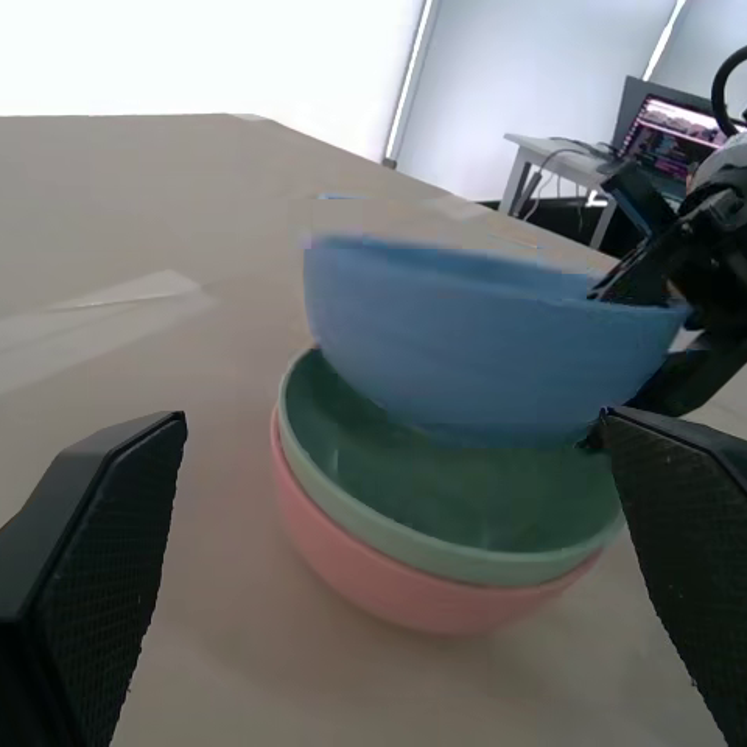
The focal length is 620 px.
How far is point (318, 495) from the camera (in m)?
0.184
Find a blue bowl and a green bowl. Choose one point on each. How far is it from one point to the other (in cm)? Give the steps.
Blue bowl: at (484, 350), depth ≈ 18.1 cm
Green bowl: at (498, 517), depth ≈ 23.8 cm
Difference across the image ≈ 6.5 cm
Depth difference = 23.8 − 18.1 = 5.7 cm
Straight-line distance = √(difference across the image² + depth difference²) = √(6.5² + 5.7²) = 8.6 cm
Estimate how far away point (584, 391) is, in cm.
18.8
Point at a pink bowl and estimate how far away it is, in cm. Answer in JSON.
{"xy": [402, 595], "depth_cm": 18.5}
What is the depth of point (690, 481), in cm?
7.7
